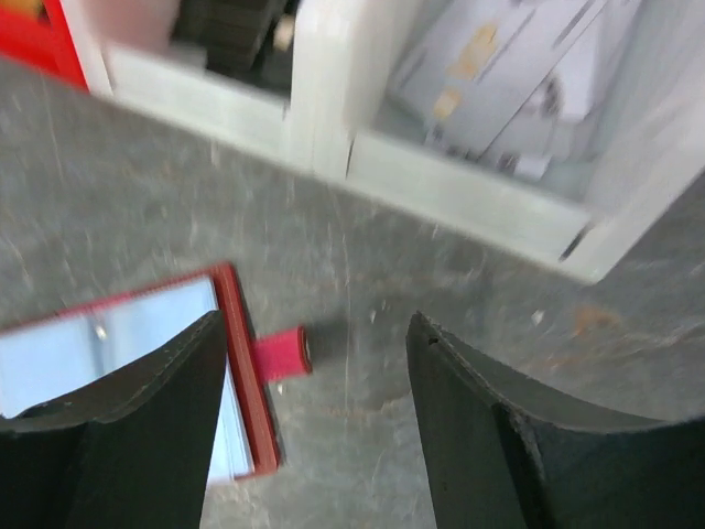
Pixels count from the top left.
Tell me the distance from the camera to the surface at (625, 362). Give it in inches. Use a full sentence.
Relative to the camera, the surface at (625, 362) sits at a depth of 8.1 in.
Less than 10 in from the camera: is that where the surface at (114, 58) is?
Yes
Which of the surface at (586, 141) and the surface at (695, 69) is the camera farther from? Use a full sentence.
Comparing the surface at (695, 69) and the surface at (586, 141), the more distant object is the surface at (586, 141).
How far does the surface at (36, 290) lie from the point of view of this shot? Give it in inches. Use a full sentence.
The depth at the surface at (36, 290) is 10.0 in.
Estimate depth: the surface at (52, 390). Give it in inches. Use a full sentence.
The estimated depth of the surface at (52, 390) from the camera is 9.3 in.
Could you tell me how far apart the surface at (52, 390) and the surface at (695, 69) really are? Give it in inches. Use a full sentence.
The direct distance between the surface at (52, 390) and the surface at (695, 69) works out to 11.8 in.
How far is the surface at (373, 388) from me, looking through this camera? Give it in inches. Use a full sentence.
The estimated depth of the surface at (373, 388) from the camera is 8.7 in.
